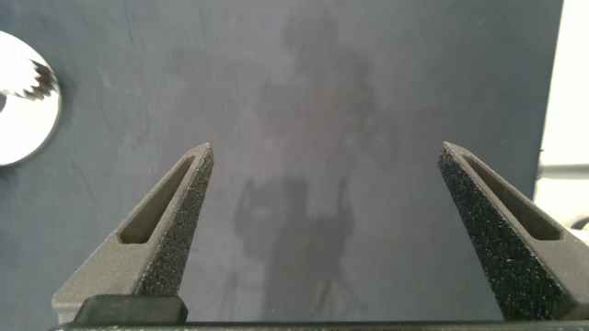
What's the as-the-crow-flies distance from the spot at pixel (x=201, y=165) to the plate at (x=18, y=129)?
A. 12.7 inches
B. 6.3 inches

A. 12.7 inches

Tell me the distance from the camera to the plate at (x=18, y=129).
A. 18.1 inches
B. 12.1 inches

B. 12.1 inches

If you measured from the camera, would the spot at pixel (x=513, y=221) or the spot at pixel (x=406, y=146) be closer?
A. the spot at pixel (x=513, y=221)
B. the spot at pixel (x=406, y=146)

A. the spot at pixel (x=513, y=221)

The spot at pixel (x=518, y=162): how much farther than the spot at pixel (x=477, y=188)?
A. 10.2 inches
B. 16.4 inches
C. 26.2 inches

A. 10.2 inches

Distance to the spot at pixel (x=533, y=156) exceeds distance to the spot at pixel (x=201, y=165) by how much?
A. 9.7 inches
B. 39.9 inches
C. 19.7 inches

A. 9.7 inches

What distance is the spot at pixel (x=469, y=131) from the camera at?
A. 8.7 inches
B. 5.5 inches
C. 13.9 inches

C. 13.9 inches

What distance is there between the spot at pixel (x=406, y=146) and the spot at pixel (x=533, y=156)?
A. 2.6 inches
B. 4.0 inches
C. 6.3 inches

C. 6.3 inches

